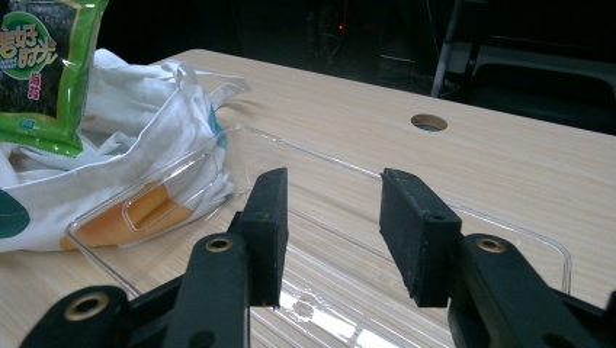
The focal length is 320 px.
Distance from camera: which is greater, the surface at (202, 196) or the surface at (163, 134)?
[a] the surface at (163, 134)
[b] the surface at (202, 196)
[b]

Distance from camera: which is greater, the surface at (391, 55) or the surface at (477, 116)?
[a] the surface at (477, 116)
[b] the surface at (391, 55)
[b]

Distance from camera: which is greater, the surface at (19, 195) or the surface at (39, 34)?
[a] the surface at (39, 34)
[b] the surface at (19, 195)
[a]

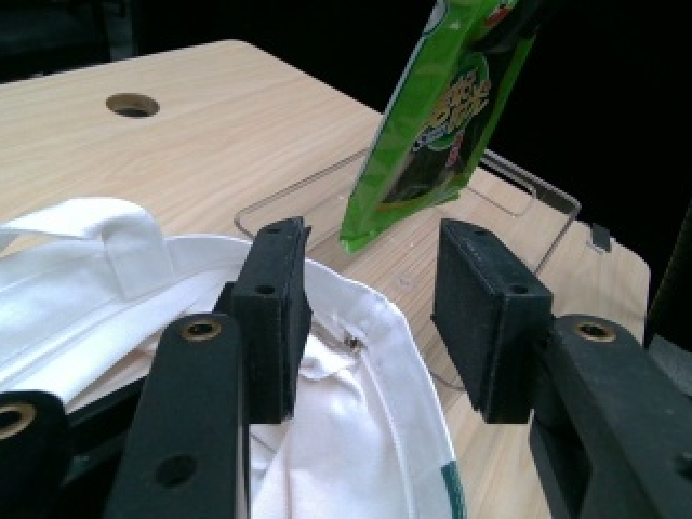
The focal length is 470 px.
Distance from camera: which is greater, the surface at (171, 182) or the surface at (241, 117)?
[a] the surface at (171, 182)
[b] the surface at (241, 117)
[b]

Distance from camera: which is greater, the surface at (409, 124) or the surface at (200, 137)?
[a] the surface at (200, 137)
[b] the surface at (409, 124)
[a]

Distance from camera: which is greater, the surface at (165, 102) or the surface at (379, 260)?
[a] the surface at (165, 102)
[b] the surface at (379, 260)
[a]

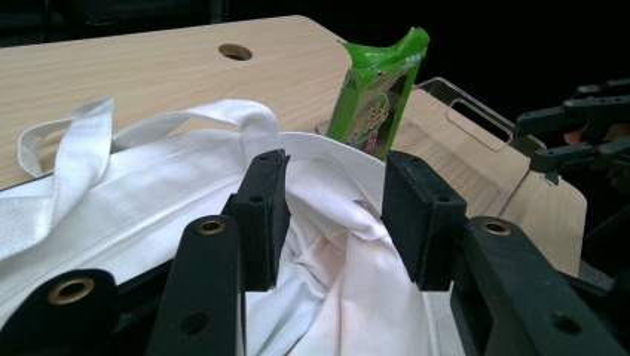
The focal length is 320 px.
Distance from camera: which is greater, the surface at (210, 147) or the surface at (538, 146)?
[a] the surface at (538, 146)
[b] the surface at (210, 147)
[a]

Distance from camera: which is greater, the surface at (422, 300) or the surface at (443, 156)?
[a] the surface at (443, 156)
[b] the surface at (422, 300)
[a]

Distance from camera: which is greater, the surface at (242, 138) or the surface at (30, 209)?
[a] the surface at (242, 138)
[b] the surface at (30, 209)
[a]

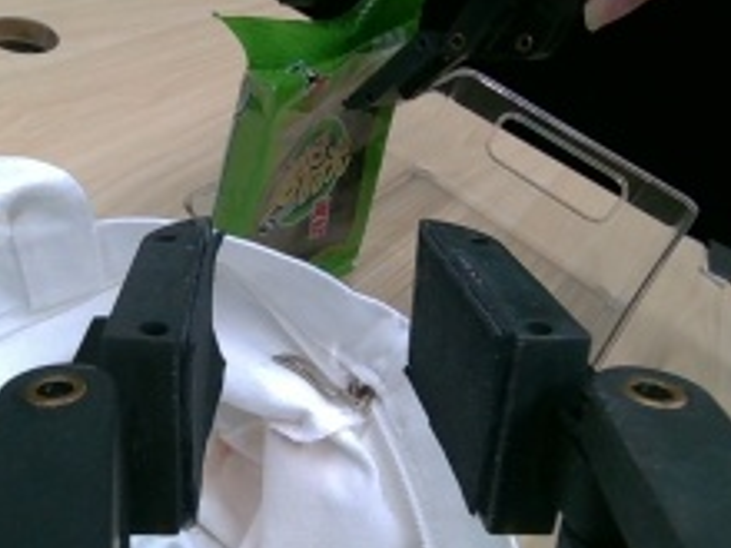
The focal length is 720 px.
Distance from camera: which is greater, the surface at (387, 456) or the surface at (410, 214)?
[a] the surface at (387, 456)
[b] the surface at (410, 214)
[b]

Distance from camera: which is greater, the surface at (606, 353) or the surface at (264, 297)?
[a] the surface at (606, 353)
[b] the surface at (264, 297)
[a]

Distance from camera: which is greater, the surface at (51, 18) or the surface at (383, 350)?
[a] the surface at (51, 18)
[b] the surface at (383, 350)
[a]

